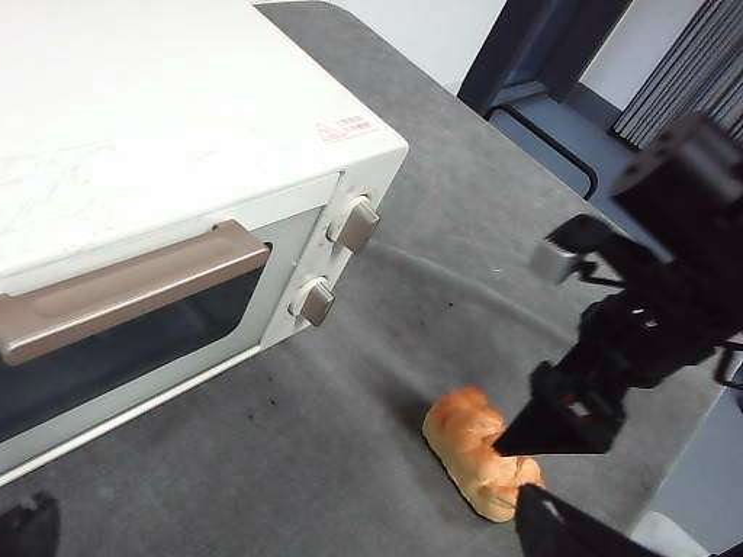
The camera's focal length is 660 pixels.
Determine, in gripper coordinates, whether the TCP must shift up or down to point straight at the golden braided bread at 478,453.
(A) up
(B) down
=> B
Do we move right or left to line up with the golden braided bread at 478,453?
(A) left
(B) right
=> B
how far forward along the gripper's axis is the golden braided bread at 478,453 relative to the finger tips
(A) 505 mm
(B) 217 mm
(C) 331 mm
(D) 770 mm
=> C
